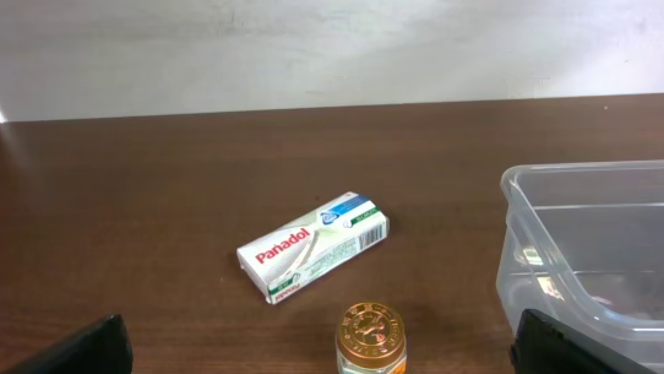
What's the spatial distance between pixel [349, 63] and pixel [215, 205]?
a) 1.136 meters
b) 2.200 meters
c) 0.587 meters
d) 0.303 meters
d

Pixel [135, 258] is how far from the camera?
a) 0.359 meters
b) 0.525 meters
c) 0.769 meters
d) 0.245 meters
a

What depth does the camera see pixel [349, 63] at?
a) 0.938 meters
b) 0.589 meters
b

Give the depth of pixel [283, 17] relative to the camera.
a) 0.265 meters
b) 0.554 meters
c) 0.126 meters
b

Tell me the distance from the viewpoint to pixel [636, 194].
a) 0.698 meters
b) 0.171 meters
c) 0.437 meters
d) 0.273 meters
d

Estimate depth: pixel [163, 337].
a) 0.287 meters
b) 0.558 meters
c) 1.086 meters
a

